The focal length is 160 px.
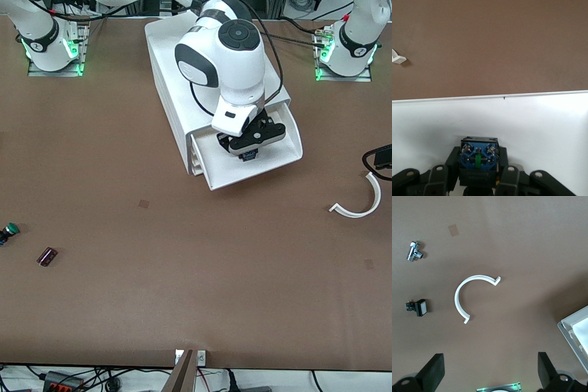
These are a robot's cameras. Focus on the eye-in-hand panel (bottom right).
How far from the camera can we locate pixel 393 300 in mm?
543

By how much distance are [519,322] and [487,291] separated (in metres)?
0.16

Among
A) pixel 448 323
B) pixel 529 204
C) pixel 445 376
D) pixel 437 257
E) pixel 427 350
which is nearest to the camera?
pixel 529 204

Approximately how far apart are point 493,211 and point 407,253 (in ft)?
0.92

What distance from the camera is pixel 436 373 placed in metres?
0.14

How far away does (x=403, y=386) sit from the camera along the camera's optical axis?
0.336 feet

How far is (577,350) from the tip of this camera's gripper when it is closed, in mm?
370

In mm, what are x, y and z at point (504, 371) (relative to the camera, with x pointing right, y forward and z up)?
(58, 642, -318)

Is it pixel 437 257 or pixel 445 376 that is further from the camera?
pixel 445 376

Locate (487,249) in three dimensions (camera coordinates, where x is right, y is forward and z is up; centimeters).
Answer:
(-0.8, 47.5, 13.4)

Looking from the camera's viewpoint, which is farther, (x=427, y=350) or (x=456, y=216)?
(x=427, y=350)

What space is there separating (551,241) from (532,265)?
0.294ft

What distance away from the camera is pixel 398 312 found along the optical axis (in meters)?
0.56

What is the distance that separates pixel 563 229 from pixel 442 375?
47.6 centimetres

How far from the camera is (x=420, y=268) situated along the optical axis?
0.50 meters

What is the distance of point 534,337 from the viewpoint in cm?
58.1

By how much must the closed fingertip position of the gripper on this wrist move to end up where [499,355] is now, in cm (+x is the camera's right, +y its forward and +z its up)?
(3.6, 45.0, -17.8)

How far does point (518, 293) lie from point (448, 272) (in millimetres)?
233

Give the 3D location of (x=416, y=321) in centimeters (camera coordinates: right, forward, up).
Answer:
(-25.4, 56.8, -9.5)

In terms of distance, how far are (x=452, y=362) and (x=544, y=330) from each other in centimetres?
37.8

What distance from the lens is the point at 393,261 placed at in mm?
497

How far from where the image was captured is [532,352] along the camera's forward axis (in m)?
0.61

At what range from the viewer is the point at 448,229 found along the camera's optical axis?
0.46m

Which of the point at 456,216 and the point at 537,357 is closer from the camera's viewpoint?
the point at 456,216

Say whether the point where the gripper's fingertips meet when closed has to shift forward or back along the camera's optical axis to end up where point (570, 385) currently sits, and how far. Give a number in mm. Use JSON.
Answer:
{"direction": "back", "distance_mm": 72}

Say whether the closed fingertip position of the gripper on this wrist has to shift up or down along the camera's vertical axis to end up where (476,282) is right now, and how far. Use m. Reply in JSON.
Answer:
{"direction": "up", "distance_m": 0.100}

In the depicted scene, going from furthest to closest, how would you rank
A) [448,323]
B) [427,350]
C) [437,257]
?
1. [427,350]
2. [448,323]
3. [437,257]
